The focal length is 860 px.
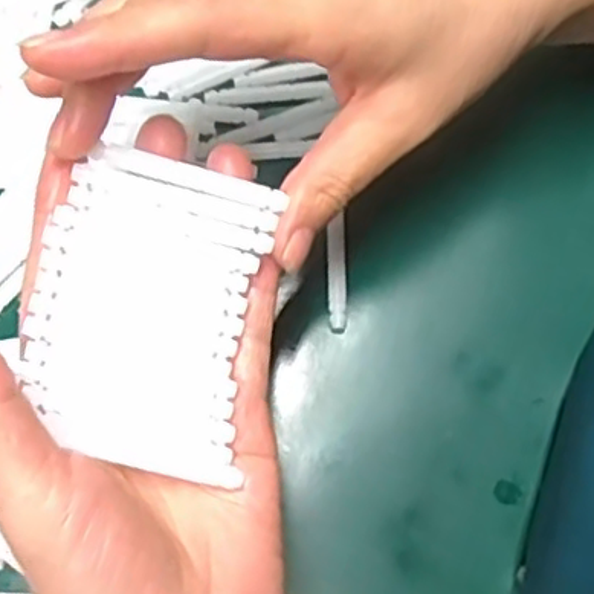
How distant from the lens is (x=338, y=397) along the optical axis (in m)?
0.308

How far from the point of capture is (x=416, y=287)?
1.059 ft

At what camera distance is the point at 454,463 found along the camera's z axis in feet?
0.992

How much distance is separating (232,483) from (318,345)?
0.083 m

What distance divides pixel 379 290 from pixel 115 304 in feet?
0.372

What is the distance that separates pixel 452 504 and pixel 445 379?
4.3 centimetres

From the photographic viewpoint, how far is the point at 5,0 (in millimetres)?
344

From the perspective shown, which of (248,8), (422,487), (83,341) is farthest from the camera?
(422,487)

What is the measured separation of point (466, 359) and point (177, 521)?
5.05 inches

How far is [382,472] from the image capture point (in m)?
0.302

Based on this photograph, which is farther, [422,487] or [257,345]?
[422,487]

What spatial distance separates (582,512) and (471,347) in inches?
3.32

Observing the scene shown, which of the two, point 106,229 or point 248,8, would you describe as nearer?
point 248,8

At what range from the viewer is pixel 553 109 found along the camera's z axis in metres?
0.344

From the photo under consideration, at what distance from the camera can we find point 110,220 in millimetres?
241

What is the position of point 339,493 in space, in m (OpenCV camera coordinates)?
(0.015, 0.068, 0.302)

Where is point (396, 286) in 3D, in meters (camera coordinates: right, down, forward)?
(0.037, -0.004, 0.322)

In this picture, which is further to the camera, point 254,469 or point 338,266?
point 338,266

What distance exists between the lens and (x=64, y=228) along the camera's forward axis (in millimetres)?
238

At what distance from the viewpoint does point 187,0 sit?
0.208 metres

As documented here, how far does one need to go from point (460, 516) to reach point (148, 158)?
160mm

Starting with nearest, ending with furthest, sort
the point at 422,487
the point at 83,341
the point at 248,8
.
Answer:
the point at 248,8
the point at 83,341
the point at 422,487

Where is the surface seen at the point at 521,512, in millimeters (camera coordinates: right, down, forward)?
(76, 73, 296)
